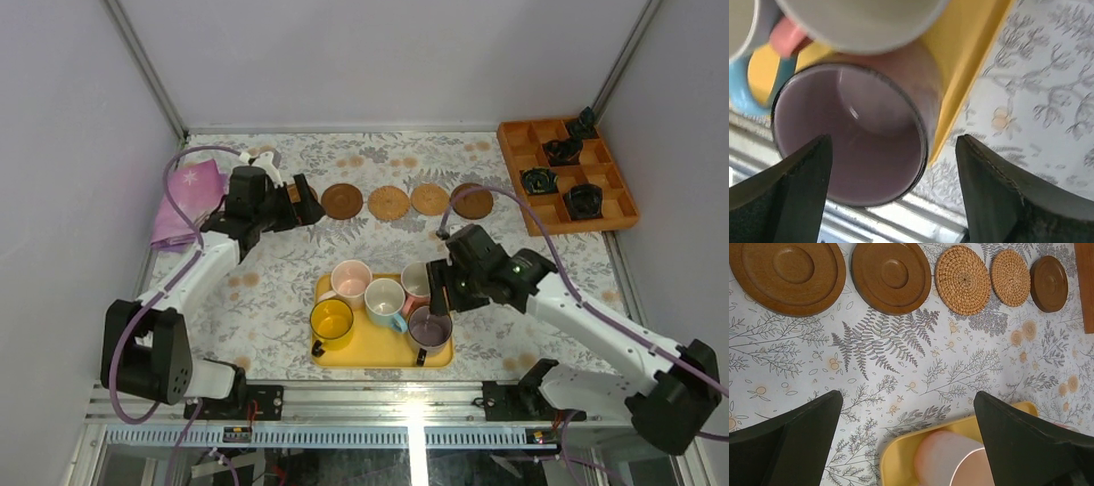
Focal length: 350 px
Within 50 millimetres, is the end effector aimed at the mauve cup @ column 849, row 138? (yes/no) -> no
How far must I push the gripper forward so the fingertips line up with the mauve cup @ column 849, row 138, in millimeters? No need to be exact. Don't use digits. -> fifty millimetres
